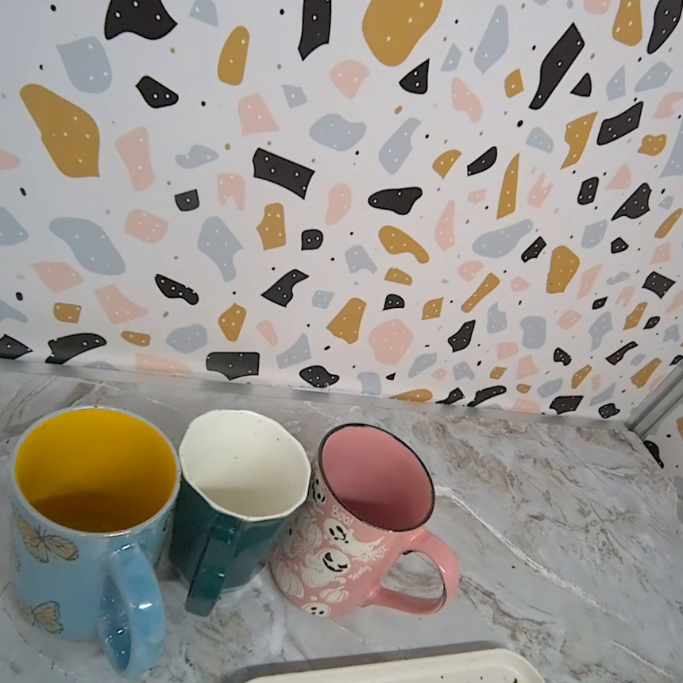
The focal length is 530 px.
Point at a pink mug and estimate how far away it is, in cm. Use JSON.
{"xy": [361, 526], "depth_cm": 33.8}
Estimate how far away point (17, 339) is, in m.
0.47
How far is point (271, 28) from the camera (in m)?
0.37
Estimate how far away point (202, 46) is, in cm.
36.6
